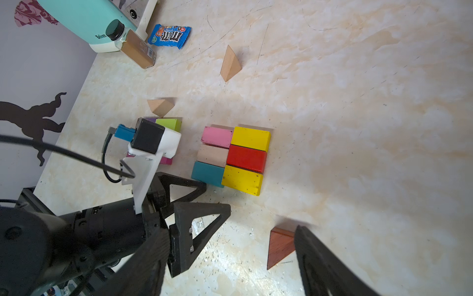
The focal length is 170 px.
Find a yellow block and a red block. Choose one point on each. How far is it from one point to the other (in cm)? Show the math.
Yellow block: pixel (244, 180), depth ≈ 25.6 cm
Red block: pixel (248, 158), depth ≈ 26.4 cm
Gap across the image ≈ 3.2 cm
Depth gap = 26.4 − 25.6 = 0.8 cm
Straight-line distance = √(gap across the image² + depth gap²) = √(3.2² + 0.8²) = 3.3 cm
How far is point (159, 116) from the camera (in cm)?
38.7
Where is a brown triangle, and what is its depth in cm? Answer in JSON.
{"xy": [281, 248], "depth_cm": 20.2}
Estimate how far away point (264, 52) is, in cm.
32.4
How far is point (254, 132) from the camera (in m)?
0.273
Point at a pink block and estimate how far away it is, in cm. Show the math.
Location: (215, 137)
Edge pixels: (215, 145), (218, 128)
Size in pixels = √((218 − 215)² + (145 − 128)²) = 17 px
Real size ≈ 3.1 cm
Depth = focal length × real size ÷ size in pixels = 170 × 3.1 ÷ 17 = 31.0 cm
